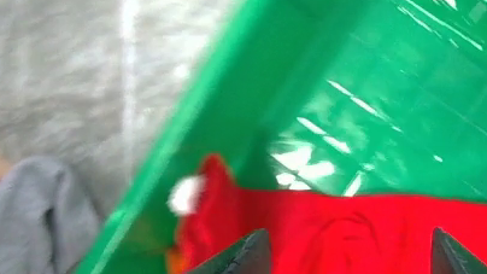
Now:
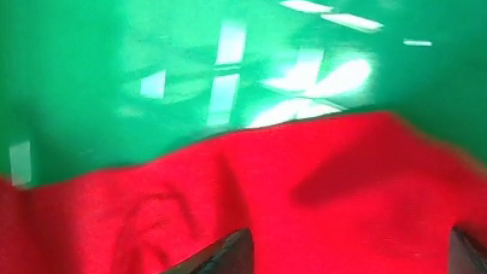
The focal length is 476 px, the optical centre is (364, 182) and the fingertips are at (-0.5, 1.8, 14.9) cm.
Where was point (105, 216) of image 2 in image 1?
[304, 222]
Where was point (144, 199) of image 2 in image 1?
[338, 219]
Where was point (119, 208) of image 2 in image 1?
[317, 220]
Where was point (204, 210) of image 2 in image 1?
[388, 239]
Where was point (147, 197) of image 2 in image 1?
[342, 218]
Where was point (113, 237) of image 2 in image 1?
[308, 238]
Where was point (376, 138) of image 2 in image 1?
out of view
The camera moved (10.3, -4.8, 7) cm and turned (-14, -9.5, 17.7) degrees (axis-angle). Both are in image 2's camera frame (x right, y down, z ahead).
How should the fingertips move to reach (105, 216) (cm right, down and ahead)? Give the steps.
Match in image 1: (304, 222)
Lens distortion: small
Corrected for the turn = (304, 222) rotated by (14, 9.5, -17.7) degrees = (379, 111)
Parallax in x = 379 - 105 = 274 px
Pixels from centre = 379 - 364 = 15 px
Depth = (focal length * move right - pixels from centre * move ahead) / parallax = (476 * 10.3 - 15 * 7) / 274 = (4902.8 - 105) / 274 = 4797.8 / 274 = 17.5 cm
Right of the camera = (x - centre x) * depth / focal length = (105 - 364) * 17.5 / 476 = -9.5 cm
Down from the camera = (y - centre y) * depth / focal length = (216 - 182) * 17.5 / 476 = 1.2 cm
From the fingertips = (right, down, depth) - fingertips = (-9.5, 1.2, 17.5) - (-0.5, 1.8, 14.9) = (-9.0, -0.6, 2.6) cm
Is that point where the fingertips would close? no
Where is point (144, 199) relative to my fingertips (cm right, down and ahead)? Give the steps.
Match in image 1: (338, 219)
Lens distortion: small
Corrected for the turn = (338, 219) rotated by (14, 9.5, -17.7) degrees = (411, 97)
Parallax in x = 411 - 144 = 267 px
Pixels from centre = 411 - 364 = 47 px
Depth = (focal length * move right - pixels from centre * move ahead) / parallax = (476 * 10.3 - 47 * 7) / 267 = (4902.8 - 329) / 267 = 4573.8 / 267 = 17.1 cm
Right of the camera = (x - centre x) * depth / focal length = (144 - 364) * 17.1 / 476 = -7.9 cm
Down from the camera = (y - centre y) * depth / focal length = (199 - 182) * 17.1 / 476 = 0.6 cm
From the fingertips = (right, down, depth) - fingertips = (-7.9, 0.6, 17.1) - (-0.5, 1.8, 14.9) = (-7.4, -1.2, 2.2) cm
Is that point where the fingertips would close? no
